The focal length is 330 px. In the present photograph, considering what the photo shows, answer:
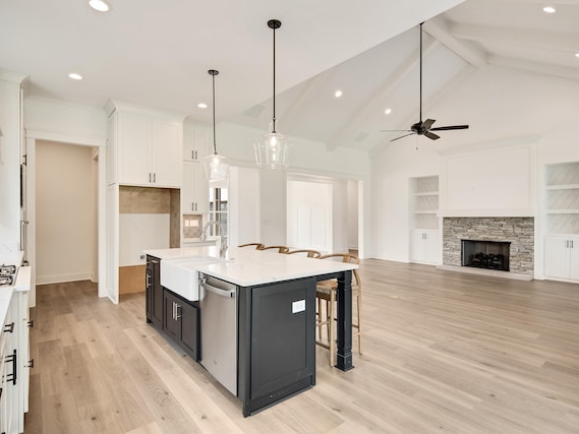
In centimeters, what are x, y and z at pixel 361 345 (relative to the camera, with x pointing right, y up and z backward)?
(72, -128, -333)

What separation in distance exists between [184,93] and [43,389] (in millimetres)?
3607

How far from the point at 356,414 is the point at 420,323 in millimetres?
2098

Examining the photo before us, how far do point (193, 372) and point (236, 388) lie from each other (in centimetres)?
68

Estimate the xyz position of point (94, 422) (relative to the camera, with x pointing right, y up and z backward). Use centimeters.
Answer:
(-123, -129, -210)

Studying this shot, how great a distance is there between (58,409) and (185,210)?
12.5 ft

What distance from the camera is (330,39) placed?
10.5 ft

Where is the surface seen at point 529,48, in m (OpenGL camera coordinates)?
(4.04, 2.84, -5.64)

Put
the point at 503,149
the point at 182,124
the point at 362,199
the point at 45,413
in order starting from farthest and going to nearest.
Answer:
the point at 362,199 → the point at 503,149 → the point at 182,124 → the point at 45,413

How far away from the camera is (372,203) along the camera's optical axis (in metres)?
9.76

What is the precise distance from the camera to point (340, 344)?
2817 millimetres

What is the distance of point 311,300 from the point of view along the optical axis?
250cm

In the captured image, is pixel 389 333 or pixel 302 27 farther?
pixel 389 333

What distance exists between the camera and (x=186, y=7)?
2690 millimetres

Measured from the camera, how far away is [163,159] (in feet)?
17.1

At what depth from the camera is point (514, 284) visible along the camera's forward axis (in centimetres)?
625

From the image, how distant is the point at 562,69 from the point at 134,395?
8176 mm

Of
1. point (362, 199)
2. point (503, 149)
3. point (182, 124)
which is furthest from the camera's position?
point (362, 199)

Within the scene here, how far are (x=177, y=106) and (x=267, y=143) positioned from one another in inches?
94.8

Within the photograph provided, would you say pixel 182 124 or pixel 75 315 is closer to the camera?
pixel 75 315

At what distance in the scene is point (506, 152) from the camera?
694 cm

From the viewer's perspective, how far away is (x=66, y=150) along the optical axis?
6.14 metres

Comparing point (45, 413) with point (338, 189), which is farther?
point (338, 189)
